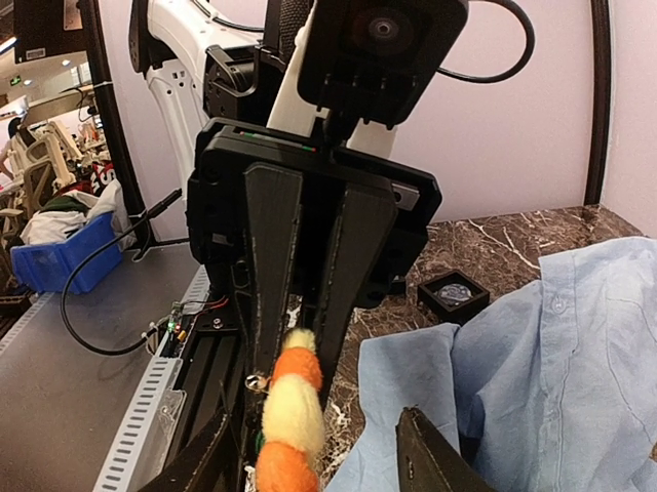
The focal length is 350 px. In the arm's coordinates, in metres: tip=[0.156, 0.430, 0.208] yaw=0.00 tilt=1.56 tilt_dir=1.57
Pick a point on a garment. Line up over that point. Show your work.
Garment: pixel (550, 373)
Where the gripper would land: (320, 425)
Offset right in the picture ≈ 0.146 m
Offset up in the picture ≈ 0.072 m
Picture right, in the arm's axes = (cos(yaw), sin(yaw)) = (cos(0.00), sin(0.00)) = (1.000, 0.000)
Picture up, in the arm's axes = (-sin(yaw), cos(yaw)) = (0.000, 1.000)
Move = offset right × picture right + offset up × picture up = 0.146 × (1.000, 0.000) + 0.072 × (0.000, 1.000) = (0.146, 0.072) m
Goal = tip + move = (0.156, 0.430) + (0.146, 0.072) = (0.302, 0.502) m
Distance to move = √(0.146² + 0.072²) = 0.163 m
Already lined up (within 0.02 m)? 0.163 ≥ 0.02, so no
